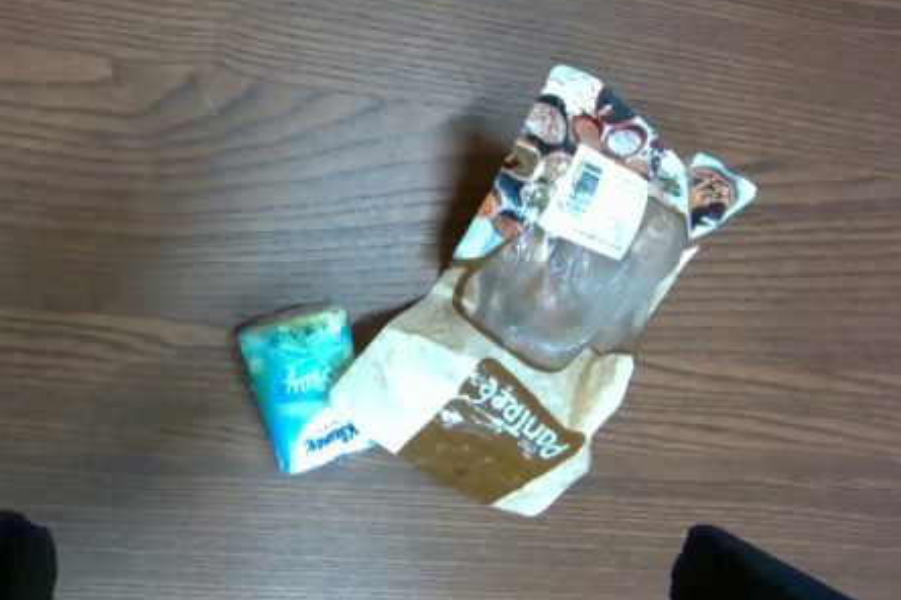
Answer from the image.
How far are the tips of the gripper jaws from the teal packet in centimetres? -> 21.8 cm
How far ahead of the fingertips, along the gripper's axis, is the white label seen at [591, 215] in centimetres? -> 21.6 cm
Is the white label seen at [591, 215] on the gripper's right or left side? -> Right
